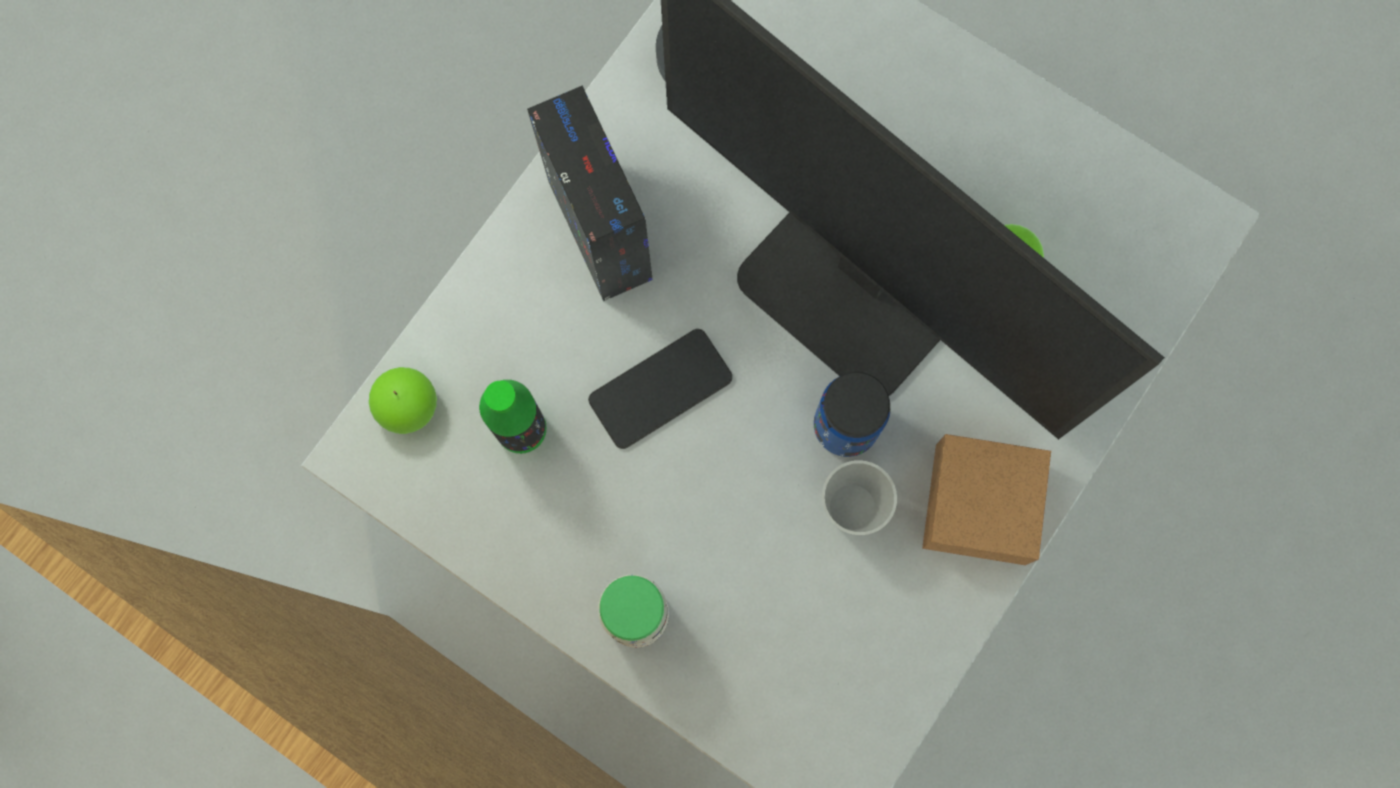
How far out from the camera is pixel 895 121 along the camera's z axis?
164.5 cm

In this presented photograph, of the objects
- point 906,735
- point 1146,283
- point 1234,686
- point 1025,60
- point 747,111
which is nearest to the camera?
point 747,111

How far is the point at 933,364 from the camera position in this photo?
62.38 inches

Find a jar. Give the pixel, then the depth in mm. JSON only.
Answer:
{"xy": [633, 610], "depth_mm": 1419}

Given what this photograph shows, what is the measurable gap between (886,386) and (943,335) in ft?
0.358

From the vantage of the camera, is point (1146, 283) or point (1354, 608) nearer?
point (1146, 283)

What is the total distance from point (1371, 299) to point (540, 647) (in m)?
1.549

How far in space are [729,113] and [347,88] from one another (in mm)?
1377

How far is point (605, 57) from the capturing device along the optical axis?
8.572 ft

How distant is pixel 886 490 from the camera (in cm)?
150.0

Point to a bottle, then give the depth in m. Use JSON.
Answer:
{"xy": [513, 416], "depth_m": 1.429}

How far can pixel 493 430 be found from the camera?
1.449 m

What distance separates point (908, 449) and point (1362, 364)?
130.5 centimetres

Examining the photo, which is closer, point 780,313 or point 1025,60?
point 780,313

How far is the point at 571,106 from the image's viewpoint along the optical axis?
1.427 metres

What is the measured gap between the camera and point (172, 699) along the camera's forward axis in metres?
2.374

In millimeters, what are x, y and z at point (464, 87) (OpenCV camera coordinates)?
(-423, -551, 2601)

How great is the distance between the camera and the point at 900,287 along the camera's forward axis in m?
1.465

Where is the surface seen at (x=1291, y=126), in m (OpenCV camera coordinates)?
(1.055, -0.477, 2.582)
